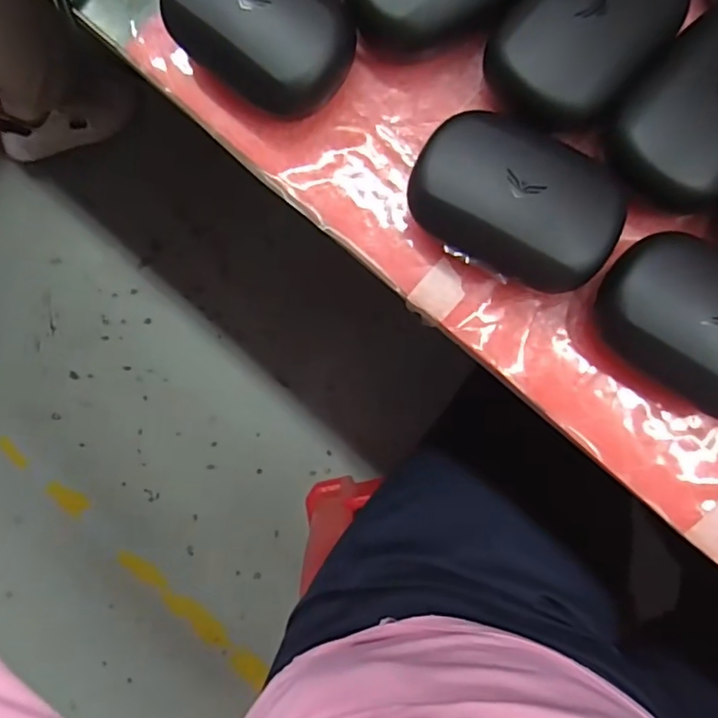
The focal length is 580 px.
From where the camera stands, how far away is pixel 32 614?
0.986 metres

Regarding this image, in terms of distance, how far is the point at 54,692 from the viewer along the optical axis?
970 millimetres

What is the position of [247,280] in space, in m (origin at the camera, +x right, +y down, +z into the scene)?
(-0.195, -0.137, 1.011)

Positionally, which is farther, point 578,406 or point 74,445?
point 74,445

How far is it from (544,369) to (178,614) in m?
0.926

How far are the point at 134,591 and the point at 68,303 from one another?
51.4 centimetres

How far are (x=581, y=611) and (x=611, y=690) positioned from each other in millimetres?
81

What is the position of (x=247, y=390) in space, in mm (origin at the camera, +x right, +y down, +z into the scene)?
(-190, 54, 987)

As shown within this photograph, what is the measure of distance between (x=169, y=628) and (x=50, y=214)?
74.5 cm

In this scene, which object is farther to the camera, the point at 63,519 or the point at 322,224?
the point at 63,519

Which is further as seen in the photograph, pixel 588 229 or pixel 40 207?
pixel 40 207

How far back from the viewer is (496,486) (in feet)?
1.469

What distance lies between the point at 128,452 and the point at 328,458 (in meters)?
0.349

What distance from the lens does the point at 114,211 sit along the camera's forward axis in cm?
102.2

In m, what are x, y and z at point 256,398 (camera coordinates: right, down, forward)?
(-0.176, 0.068, 0.988)

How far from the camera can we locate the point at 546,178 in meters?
0.228

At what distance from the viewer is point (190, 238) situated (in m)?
1.027

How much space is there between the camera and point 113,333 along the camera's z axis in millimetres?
1013

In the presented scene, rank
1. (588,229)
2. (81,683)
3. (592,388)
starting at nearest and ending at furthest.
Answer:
(588,229) < (592,388) < (81,683)

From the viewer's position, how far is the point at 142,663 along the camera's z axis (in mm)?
974

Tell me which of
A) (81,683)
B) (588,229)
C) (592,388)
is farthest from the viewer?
(81,683)

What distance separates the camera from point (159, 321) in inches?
39.68

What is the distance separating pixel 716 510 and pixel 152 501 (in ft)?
3.003
